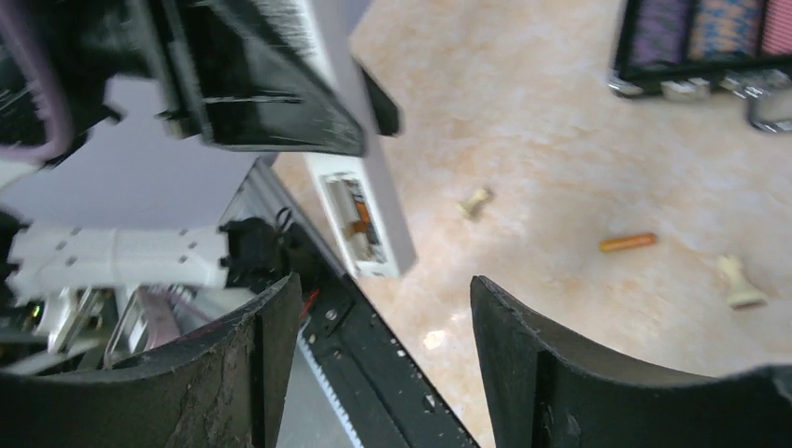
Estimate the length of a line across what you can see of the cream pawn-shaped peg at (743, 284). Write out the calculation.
Real size: about 3.8 cm
Endpoints: (736, 256), (749, 305)
Size in the image = sqrt((749 - 736)^2 + (305 - 256)^2) = 51 px
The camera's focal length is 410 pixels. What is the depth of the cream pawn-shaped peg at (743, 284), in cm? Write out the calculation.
Depth = focal length * real size / size in the image = 410 * 3.8 / 51 = 30.5 cm
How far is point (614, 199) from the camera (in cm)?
37.0
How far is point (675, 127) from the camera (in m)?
0.35
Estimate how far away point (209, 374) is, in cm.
7.3
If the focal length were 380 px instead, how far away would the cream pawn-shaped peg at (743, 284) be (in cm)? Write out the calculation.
Depth = focal length * real size / size in the image = 380 * 3.8 / 51 = 28.3 cm
